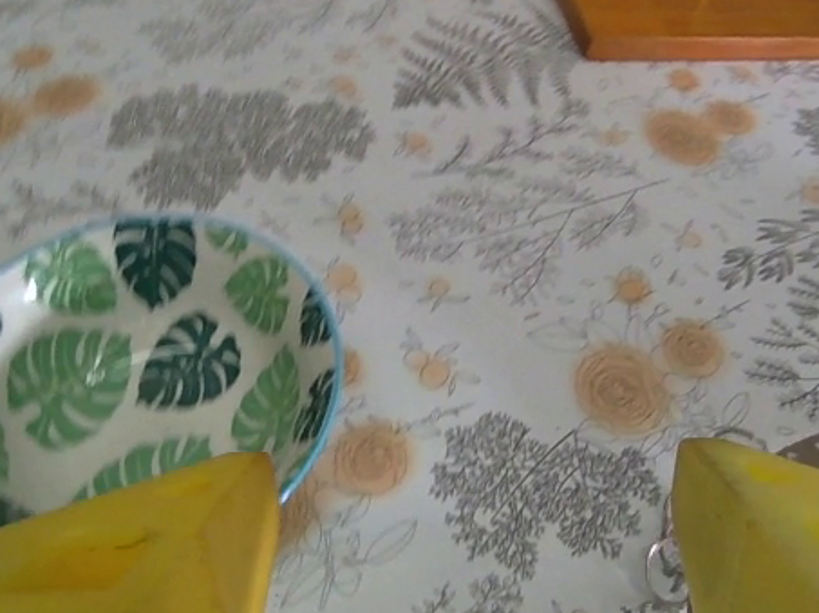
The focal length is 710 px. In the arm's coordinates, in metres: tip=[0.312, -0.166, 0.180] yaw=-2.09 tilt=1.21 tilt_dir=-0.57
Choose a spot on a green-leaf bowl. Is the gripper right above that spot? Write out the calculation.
Green-leaf bowl: pixel (94, 366)
Going straight down, the gripper lands: below the picture
Offset right in the picture ≈ -0.117 m
Offset up in the picture ≈ 0.096 m
Picture right, in the arm's axes = (cos(yaw), sin(yaw)) = (cos(-2.09), sin(-2.09)) = (-0.496, -0.868)
Picture up, in the arm's axes = (-sin(yaw), cos(yaw)) = (0.868, -0.496)
Move = offset right · picture right + offset up · picture up = -0.117 · (-0.496, -0.868) + 0.096 · (0.868, -0.496) = (0.141, 0.054) m
New position = tip + move = (0.312, -0.166) + (0.141, 0.054) = (0.453, -0.112) m
Distance to move = √(0.141² + 0.054²) = 0.151 m
Lined up (within 0.02 m)? 0.151 ≥ 0.02, so no
